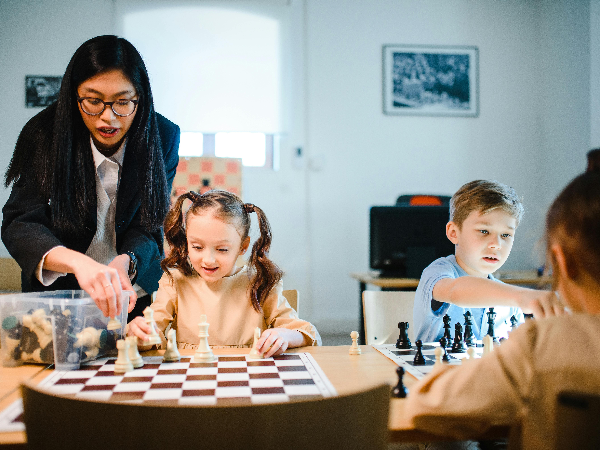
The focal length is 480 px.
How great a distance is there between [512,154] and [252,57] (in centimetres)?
288

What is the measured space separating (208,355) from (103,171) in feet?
2.89

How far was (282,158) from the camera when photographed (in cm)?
482

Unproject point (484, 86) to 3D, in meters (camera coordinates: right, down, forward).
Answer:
(1.92, -1.44, 5.02)

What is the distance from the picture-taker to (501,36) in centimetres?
503

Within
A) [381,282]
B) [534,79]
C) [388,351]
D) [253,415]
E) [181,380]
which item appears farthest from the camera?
[534,79]

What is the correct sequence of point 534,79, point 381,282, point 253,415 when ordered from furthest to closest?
point 534,79 → point 381,282 → point 253,415

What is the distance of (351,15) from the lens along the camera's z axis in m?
4.85

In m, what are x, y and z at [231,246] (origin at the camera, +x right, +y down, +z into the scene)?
(-0.24, 0.08, 1.71)

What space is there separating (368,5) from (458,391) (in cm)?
478

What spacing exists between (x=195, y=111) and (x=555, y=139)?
3584 mm

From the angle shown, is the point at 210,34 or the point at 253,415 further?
the point at 210,34

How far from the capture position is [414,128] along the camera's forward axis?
4.95 meters

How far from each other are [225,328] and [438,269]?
2.61 ft

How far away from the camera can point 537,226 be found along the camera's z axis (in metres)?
0.95

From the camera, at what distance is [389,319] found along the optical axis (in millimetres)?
1990

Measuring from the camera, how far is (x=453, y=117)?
498cm

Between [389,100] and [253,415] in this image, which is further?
[389,100]

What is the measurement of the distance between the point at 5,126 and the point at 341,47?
11.1 ft

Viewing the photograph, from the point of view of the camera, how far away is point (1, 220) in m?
4.66

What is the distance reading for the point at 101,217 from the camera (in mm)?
1753

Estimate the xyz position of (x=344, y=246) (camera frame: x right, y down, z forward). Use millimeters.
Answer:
(448, 218, 4862)
